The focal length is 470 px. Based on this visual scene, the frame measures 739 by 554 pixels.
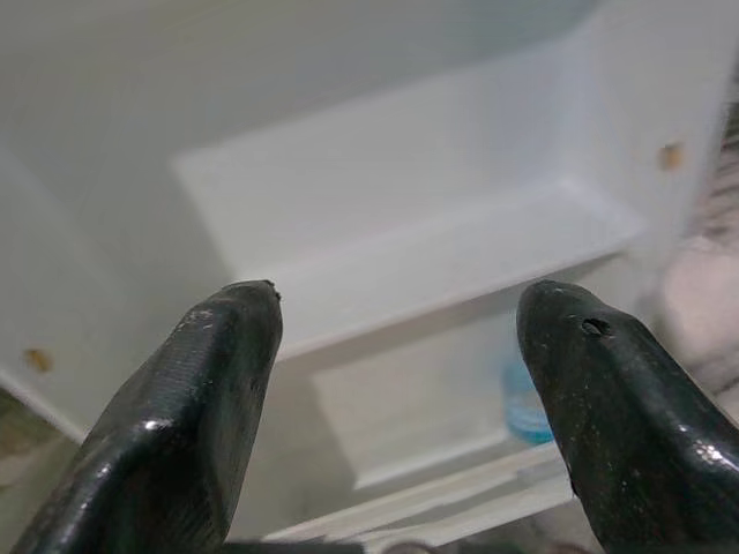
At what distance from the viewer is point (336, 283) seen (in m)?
0.327

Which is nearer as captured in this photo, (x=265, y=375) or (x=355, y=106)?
(x=265, y=375)

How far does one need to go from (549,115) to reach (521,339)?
0.242 meters

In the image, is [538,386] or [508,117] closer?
[538,386]

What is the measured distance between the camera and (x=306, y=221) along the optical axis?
0.320 m

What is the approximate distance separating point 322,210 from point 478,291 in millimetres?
115

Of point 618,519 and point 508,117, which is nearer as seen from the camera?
point 618,519

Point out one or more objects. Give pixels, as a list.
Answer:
- bottle (525,404)

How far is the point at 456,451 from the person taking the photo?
1.738 feet

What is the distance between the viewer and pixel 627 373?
0.214 ft

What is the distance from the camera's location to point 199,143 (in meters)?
0.274

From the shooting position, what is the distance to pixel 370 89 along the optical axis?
27.1cm

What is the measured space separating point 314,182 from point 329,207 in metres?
0.021

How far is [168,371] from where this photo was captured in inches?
2.49

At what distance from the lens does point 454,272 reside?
0.310 meters

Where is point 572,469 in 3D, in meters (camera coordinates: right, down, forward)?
(0.034, 0.033, 0.079)

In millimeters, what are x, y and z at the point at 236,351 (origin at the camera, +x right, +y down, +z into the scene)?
(-21, 11, 71)

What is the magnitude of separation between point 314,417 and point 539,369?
39.1cm
